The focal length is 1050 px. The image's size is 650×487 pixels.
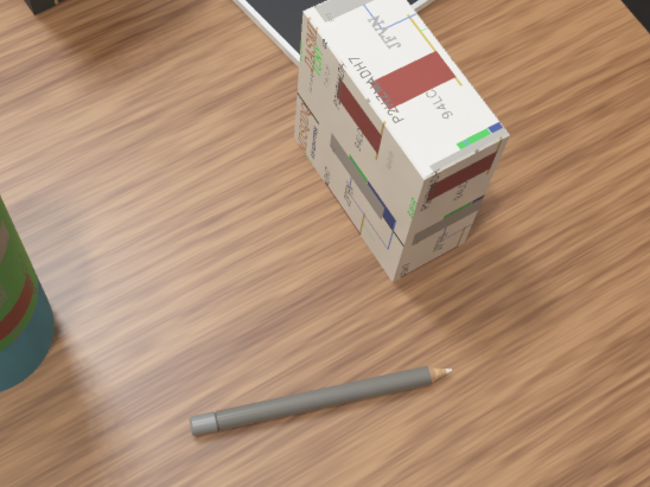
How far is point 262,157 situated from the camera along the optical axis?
51.2 cm

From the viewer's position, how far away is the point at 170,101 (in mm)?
522

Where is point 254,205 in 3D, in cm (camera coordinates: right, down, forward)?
(-3.3, -1.8, 50.0)

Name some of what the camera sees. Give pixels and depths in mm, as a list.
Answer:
- box (393, 126): 407 mm
- pen (314, 399): 451 mm

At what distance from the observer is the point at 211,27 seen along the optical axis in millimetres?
543

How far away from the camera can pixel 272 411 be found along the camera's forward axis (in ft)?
1.471

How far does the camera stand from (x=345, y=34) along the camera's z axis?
424 mm

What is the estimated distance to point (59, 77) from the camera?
524mm

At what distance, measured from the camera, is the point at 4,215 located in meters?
0.374

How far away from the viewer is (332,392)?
0.453 meters

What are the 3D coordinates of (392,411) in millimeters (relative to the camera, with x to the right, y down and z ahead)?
(30, 74, 460)

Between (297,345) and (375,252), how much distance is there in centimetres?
5.8
